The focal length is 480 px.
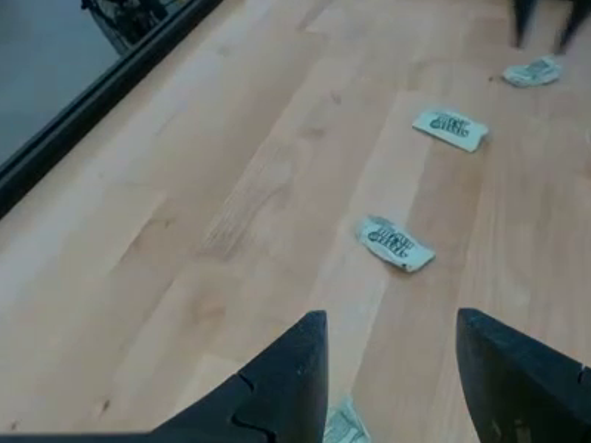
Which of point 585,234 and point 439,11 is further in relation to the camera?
point 439,11

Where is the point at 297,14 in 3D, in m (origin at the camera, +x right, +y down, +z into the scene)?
(0.004, -0.241, 0.568)

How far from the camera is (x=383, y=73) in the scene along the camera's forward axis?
477 millimetres

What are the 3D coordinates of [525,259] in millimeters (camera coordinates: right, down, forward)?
(160, 26, 316)

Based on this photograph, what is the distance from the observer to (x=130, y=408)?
11.04 inches

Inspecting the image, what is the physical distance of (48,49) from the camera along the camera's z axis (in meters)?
2.285

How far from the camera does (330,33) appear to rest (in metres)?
0.533

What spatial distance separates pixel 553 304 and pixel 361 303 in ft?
0.408

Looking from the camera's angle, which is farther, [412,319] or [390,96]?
[390,96]

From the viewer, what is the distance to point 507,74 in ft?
1.487

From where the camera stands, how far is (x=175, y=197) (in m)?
0.390

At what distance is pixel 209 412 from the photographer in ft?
0.206

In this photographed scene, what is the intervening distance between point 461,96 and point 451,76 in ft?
0.112

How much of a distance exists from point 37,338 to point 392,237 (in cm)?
24.2

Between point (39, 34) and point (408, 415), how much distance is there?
8.648 feet

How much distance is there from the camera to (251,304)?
31.7 centimetres

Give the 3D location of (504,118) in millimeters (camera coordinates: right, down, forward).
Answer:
(188, -92, 415)

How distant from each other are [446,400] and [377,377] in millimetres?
42

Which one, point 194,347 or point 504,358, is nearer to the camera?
point 504,358

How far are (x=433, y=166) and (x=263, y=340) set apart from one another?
19.8 cm

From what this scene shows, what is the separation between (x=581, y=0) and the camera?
0.348 m

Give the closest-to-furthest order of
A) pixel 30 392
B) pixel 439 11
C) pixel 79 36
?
pixel 30 392 → pixel 439 11 → pixel 79 36

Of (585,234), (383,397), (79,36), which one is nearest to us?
(383,397)
